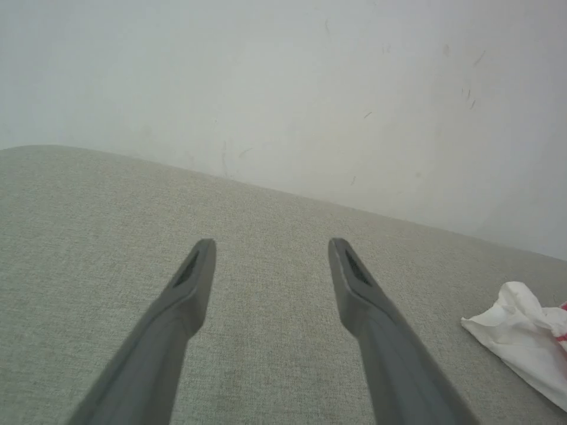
Measured from the camera, the farther of the spot at pixel (x=69, y=110) and the spot at pixel (x=556, y=333) is the spot at pixel (x=69, y=110).
For the spot at pixel (x=234, y=406) versus the spot at pixel (x=2, y=134), closer to the camera is the spot at pixel (x=234, y=406).
The range offset of the spot at pixel (x=550, y=88) beyond the spot at pixel (x=247, y=290) is 27 centimetres.
From the lens, the spot at pixel (x=175, y=322) is about 7 centimetres away.
The segment joining the spot at pixel (x=2, y=134) and the spot at pixel (x=175, y=322) has a length of 69 centimetres.
